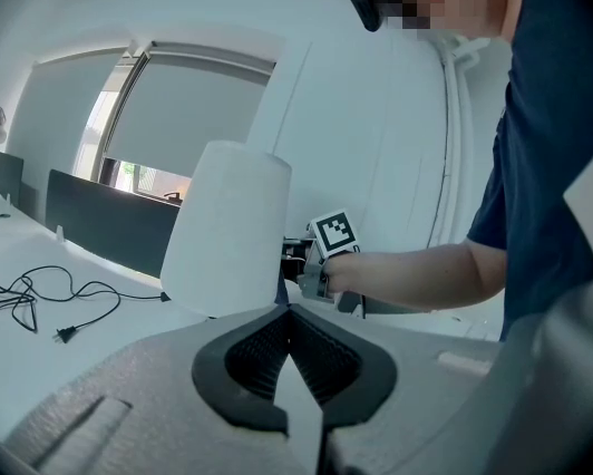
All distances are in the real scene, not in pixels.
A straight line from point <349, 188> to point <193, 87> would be 0.879 metres long.
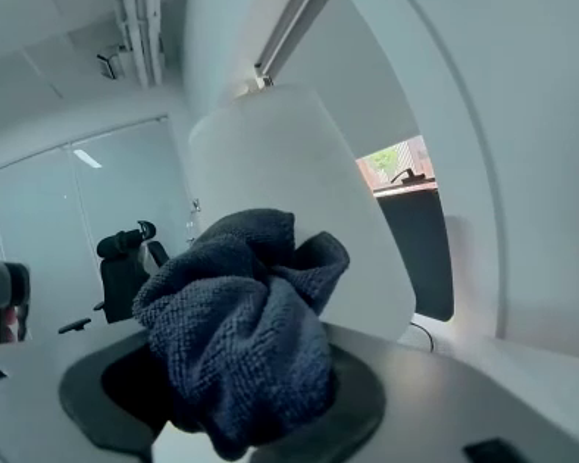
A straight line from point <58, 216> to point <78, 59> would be 2.044 metres long.
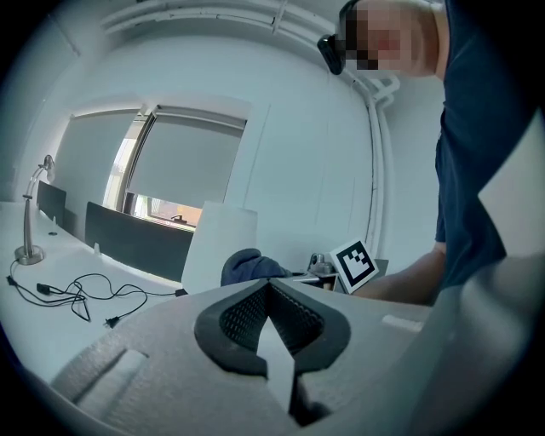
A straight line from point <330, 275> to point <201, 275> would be 0.214 metres long.
